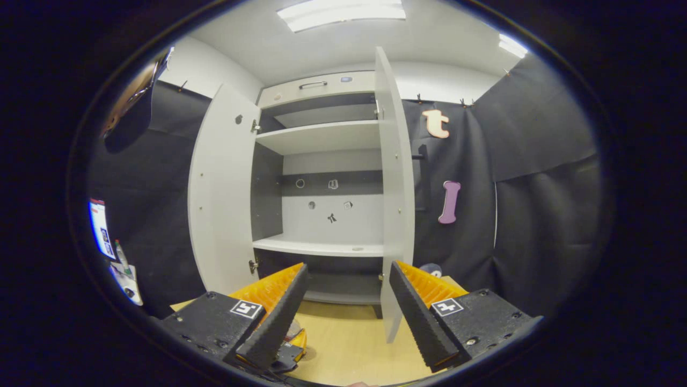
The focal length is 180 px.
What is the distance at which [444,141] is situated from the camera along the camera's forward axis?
912mm

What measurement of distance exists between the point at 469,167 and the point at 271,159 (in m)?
1.142

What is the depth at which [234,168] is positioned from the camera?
18.37 inches

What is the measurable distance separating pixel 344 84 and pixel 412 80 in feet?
3.216

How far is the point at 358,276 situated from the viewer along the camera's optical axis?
0.714m

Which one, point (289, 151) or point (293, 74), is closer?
point (293, 74)

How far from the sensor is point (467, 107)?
2.856ft

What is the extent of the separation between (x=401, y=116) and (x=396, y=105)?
2.8 cm

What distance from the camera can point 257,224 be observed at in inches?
23.97

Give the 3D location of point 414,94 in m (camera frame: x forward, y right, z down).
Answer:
(1.006, 0.532, -0.889)

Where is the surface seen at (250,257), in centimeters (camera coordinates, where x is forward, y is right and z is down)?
(53.9, -34.9, 25.2)

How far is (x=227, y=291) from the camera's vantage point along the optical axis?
37.6 centimetres

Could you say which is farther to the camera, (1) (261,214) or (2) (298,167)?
(2) (298,167)

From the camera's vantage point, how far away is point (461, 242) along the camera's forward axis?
0.894m

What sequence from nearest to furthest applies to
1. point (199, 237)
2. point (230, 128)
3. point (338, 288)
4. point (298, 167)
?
point (199, 237) < point (230, 128) < point (338, 288) < point (298, 167)

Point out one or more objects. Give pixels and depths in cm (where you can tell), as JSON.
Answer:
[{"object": "lit screen", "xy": [99, 226]}, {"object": "cabinet shelves", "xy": [321, 246], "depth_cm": 56.9}]

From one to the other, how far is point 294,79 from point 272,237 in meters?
0.791

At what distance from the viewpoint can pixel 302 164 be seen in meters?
0.815
